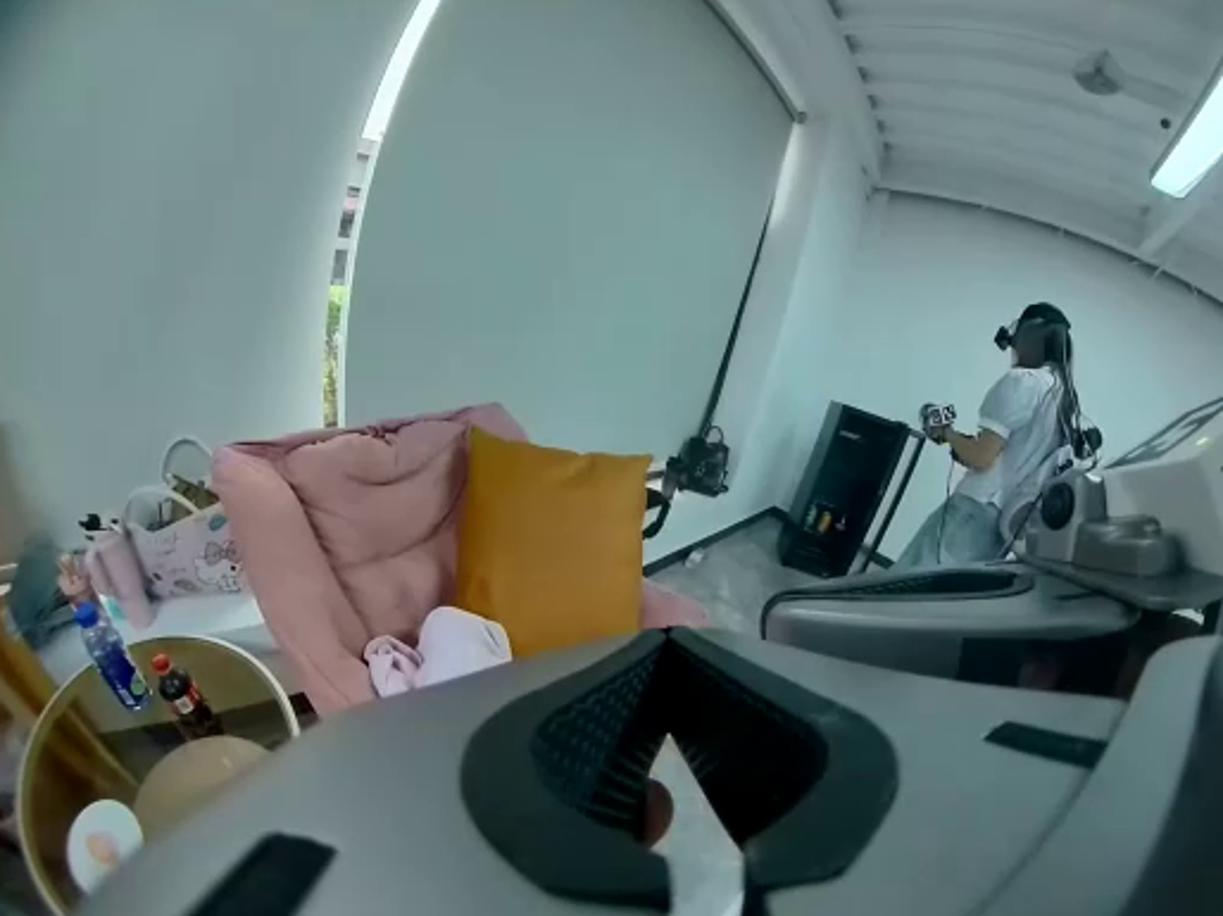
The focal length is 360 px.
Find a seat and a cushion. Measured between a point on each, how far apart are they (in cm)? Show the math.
Seat: at (331, 526), depth ≈ 45.5 cm
Cushion: at (553, 550), depth ≈ 62.4 cm
Gap across the image ≈ 33.7 cm
Depth gap = 62.4 - 45.5 = 16.9 cm
Distance = √(gap across the image² + depth gap²) = √(33.7² + 16.9²) = 37.7 cm
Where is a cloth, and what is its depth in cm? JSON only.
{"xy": [443, 650], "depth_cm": 44.3}
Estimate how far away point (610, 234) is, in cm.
103.3
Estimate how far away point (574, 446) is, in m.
1.300
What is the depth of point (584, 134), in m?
0.805
